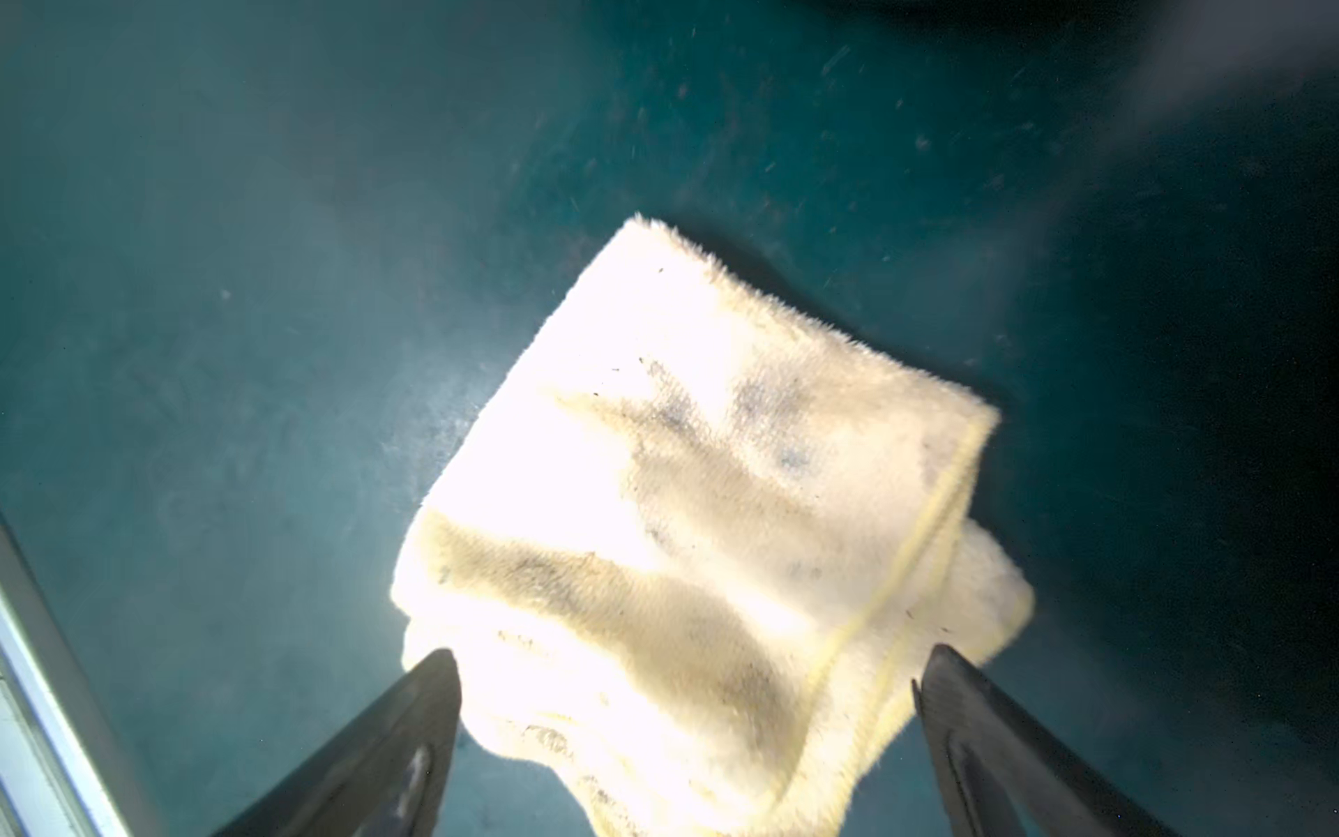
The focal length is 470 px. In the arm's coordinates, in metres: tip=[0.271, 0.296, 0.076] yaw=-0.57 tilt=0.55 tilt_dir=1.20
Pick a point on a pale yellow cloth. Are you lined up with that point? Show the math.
Pale yellow cloth: pixel (694, 507)
Spot straight below the gripper: (700, 600)
Error right in the image ~ -0.001 m
Error up in the image ~ 0.026 m
Image right, in the arm's axes = (cos(yaw), sin(yaw)) = (cos(-0.57), sin(-0.57)) = (0.842, -0.540)
Image up, in the arm's axes = (-sin(yaw), cos(yaw)) = (0.540, 0.842)
Move = error right * image right + error up * image up = -0.001 * (0.842, -0.540) + 0.026 * (0.540, 0.842) = (0.013, 0.022) m
Target = tip + move = (0.271, 0.296) + (0.013, 0.022) = (0.284, 0.318) m
Length of the move = sqrt(0.013**2 + 0.022**2) = 0.026 m
Lined up (within 0.02 m)? 0.026 >= 0.02, so no
